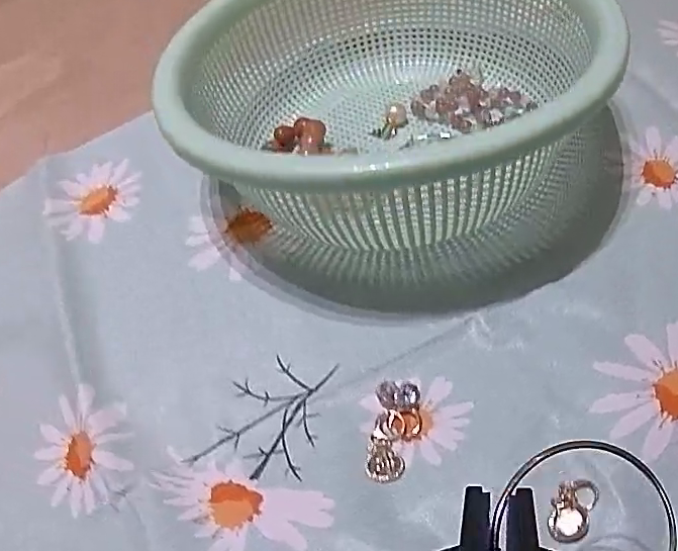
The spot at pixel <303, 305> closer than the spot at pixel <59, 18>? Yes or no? Yes.
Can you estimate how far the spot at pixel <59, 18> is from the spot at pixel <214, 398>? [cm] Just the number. 47.1
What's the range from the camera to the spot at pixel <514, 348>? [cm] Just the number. 23.5
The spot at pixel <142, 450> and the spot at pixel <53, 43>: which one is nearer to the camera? spot at pixel <142, 450>
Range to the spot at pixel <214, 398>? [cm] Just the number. 24.6
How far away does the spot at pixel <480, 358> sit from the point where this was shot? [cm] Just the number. 23.7
